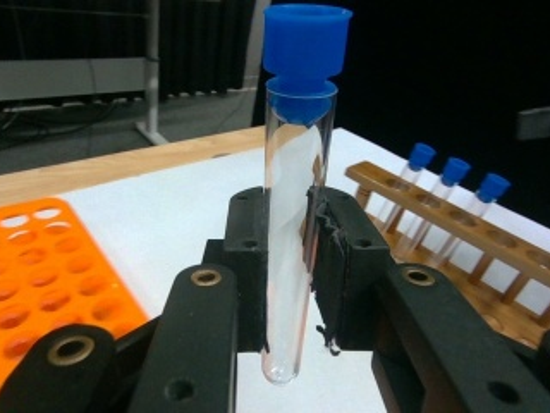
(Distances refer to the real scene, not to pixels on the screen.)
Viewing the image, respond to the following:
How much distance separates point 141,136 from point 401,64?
4.311 feet

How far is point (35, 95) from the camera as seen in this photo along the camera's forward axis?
1468mm

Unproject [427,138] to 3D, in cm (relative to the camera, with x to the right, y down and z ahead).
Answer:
(43.7, -19.6, 110.1)

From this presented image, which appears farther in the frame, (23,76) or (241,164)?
(23,76)

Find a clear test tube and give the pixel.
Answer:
(294,226)

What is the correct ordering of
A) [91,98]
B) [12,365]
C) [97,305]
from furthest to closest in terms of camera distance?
[91,98] > [97,305] > [12,365]

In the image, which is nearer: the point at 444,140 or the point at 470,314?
the point at 470,314

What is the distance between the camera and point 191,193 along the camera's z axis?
423 mm

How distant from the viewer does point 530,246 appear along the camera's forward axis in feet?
0.973

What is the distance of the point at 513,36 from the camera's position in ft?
2.873

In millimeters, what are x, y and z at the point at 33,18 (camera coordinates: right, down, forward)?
(-1093, -852, 1619)

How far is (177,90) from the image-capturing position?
2.403m

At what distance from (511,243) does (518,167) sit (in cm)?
74.0

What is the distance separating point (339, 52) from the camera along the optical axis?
6.1 cm

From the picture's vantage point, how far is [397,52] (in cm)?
113.2

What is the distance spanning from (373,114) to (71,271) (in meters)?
1.160

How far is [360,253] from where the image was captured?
7.4cm

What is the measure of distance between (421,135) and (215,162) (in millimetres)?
812
